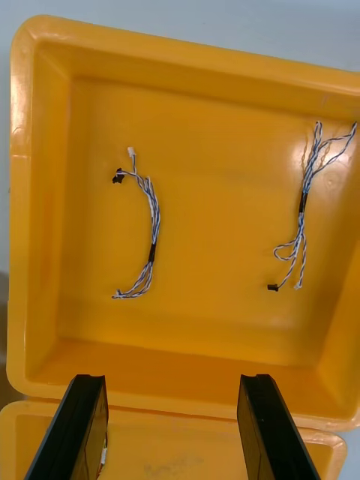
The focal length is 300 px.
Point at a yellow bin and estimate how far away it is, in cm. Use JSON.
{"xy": [225, 157], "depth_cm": 27.9}
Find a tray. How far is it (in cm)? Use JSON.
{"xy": [134, 445], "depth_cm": 36.6}
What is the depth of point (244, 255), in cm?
30.4
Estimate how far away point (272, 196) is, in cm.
28.9
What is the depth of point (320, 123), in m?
0.27
